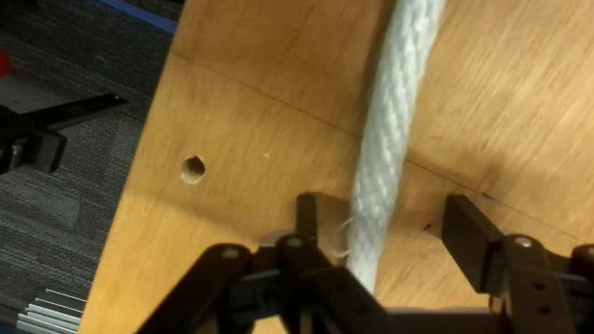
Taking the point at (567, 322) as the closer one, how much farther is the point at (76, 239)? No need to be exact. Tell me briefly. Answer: 960 millimetres, approximately.
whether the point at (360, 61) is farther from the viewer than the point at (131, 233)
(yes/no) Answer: no
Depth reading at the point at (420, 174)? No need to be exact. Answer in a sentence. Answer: I'd say 161 millimetres.
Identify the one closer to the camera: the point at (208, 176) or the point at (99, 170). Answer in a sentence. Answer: The point at (208, 176) is nearer.
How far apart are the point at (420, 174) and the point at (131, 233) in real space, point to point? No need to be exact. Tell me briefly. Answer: Straight line: 125 millimetres.
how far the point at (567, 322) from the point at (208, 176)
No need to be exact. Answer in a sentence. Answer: It comes to 129 millimetres.
